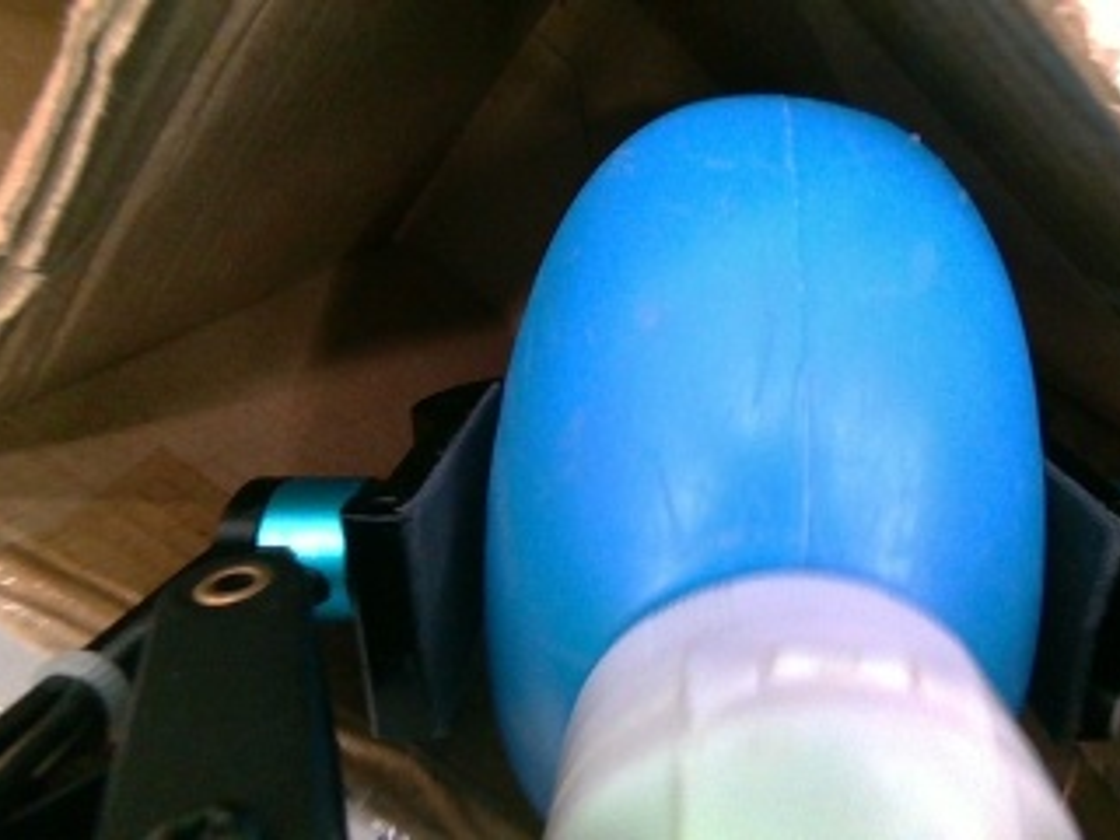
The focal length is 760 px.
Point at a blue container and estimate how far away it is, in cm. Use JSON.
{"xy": [771, 414], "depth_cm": 7.3}
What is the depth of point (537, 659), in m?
0.075
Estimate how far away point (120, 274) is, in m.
0.076
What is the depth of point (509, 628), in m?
0.077
